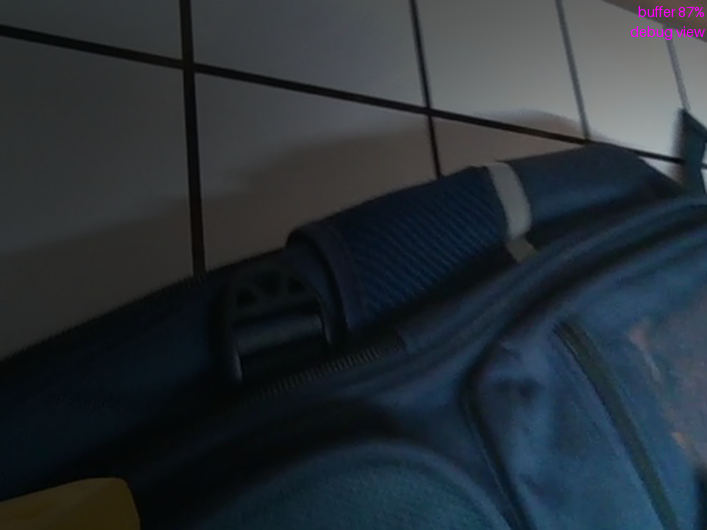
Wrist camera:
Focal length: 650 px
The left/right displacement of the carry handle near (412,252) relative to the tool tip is 1 cm left.
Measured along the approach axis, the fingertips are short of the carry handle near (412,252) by 12 cm.
